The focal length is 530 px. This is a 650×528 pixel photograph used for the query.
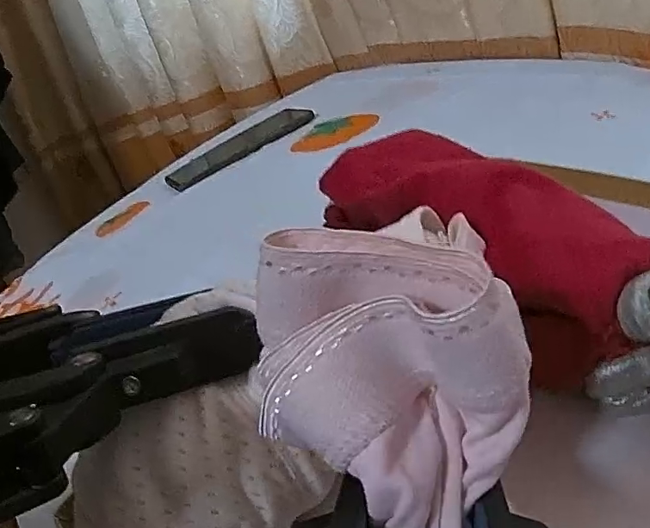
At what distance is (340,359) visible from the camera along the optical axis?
0.10 metres

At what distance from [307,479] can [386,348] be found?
50 mm

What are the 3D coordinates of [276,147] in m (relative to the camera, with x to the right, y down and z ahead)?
(-0.048, -0.111, 0.499)

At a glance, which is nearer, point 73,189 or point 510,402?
point 510,402

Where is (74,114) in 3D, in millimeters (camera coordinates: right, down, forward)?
(-718, -435, 1345)

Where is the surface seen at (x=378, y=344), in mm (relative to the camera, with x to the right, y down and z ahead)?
(10, 15, 99)

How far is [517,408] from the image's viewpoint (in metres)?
0.09

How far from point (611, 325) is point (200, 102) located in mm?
874

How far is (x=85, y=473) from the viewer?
0.13 metres

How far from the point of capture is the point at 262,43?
0.76m

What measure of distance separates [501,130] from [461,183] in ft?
0.72

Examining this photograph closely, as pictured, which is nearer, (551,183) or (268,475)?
(268,475)

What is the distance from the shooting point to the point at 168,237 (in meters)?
0.41

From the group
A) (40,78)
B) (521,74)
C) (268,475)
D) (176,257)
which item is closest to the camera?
(268,475)

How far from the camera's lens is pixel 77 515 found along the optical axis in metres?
0.14

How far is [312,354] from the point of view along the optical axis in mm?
102

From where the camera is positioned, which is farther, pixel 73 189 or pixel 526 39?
pixel 73 189

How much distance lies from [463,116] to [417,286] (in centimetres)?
34.6

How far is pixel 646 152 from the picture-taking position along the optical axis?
27.8 centimetres

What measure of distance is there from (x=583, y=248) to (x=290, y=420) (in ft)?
0.32

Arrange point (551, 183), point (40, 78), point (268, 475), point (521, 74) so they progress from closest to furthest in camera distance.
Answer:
point (268, 475), point (551, 183), point (521, 74), point (40, 78)

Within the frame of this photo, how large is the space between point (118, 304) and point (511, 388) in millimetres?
309

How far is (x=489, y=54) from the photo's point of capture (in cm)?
54.9
